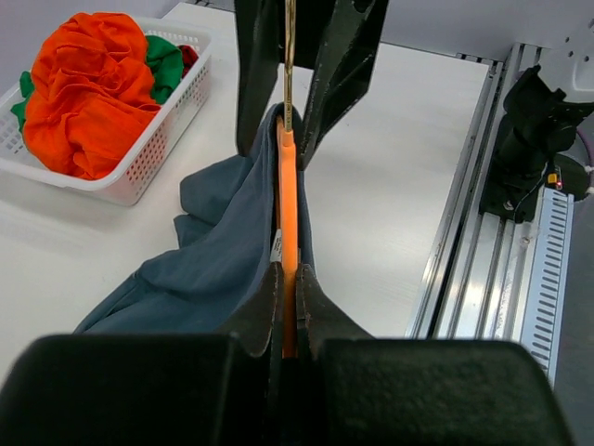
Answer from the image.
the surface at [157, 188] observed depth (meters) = 0.567
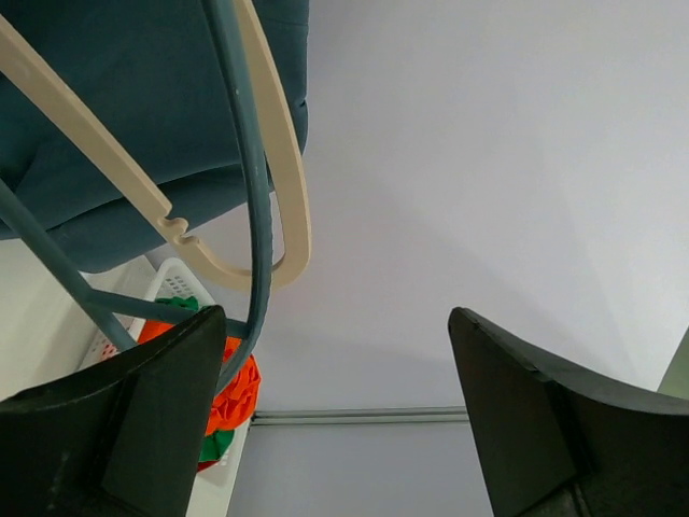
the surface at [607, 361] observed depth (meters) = 0.832
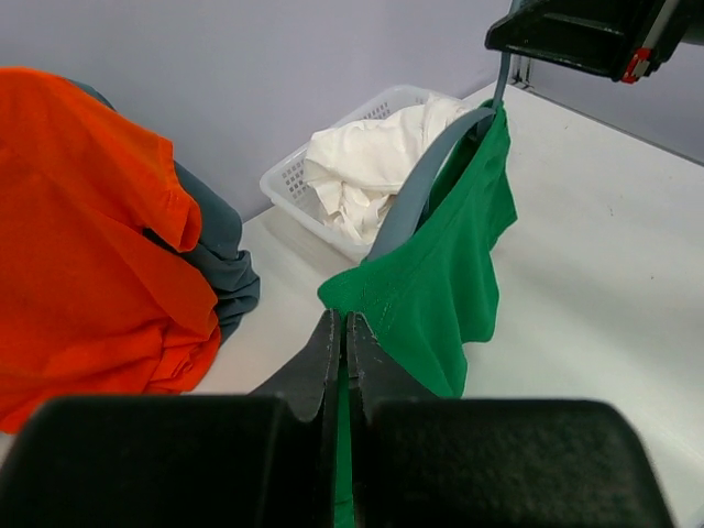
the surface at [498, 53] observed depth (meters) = 0.897
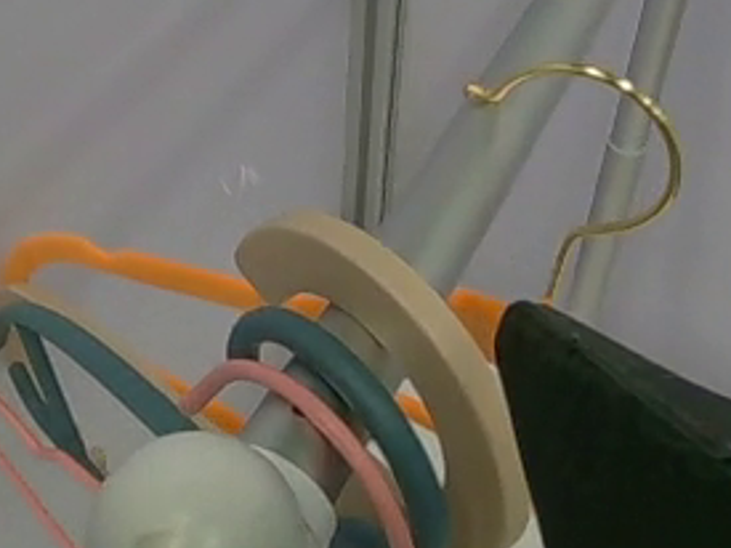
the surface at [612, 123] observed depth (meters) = 0.714
